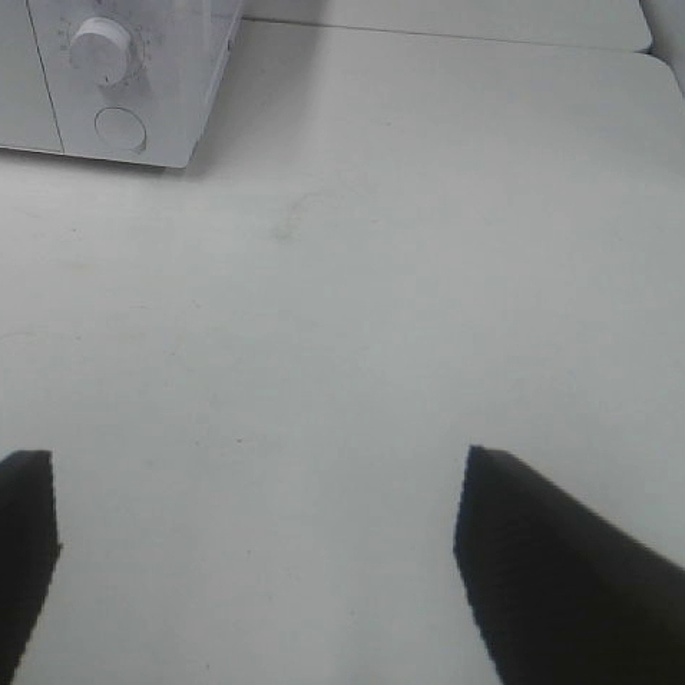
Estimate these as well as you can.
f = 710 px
Query: Please estimate the fingertips' distance from the microwave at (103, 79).
Result: Roughly 39 centimetres
Query: How far past the fingertips, in the pointing direction, is the timer knob?
Result: Roughly 37 centimetres
Query: Lateral offset direction of the timer knob relative to the TCP: left or right?
Result: Left
